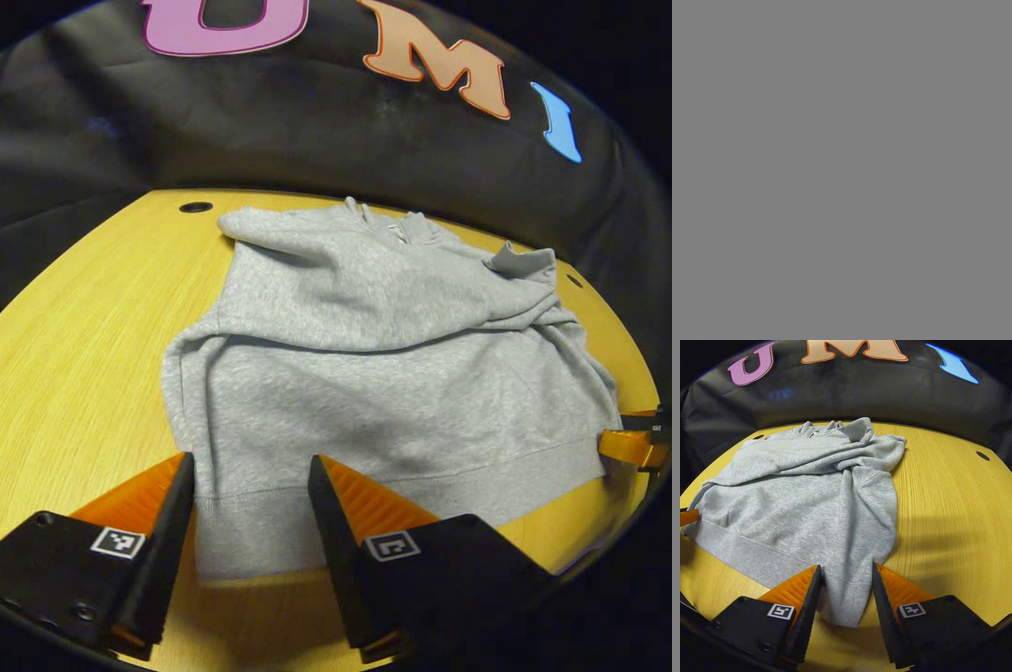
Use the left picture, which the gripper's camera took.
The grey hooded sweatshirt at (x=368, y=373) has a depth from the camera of 19 cm.
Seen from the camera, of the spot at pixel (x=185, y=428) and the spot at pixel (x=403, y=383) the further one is the spot at pixel (x=403, y=383).
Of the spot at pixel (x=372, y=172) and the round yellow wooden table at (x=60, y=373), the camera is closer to the round yellow wooden table at (x=60, y=373).
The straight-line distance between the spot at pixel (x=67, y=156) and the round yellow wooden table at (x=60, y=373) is 50 cm.
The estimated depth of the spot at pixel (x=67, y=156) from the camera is 27 cm.
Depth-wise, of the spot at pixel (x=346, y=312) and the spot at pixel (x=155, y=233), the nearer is the spot at pixel (x=346, y=312).
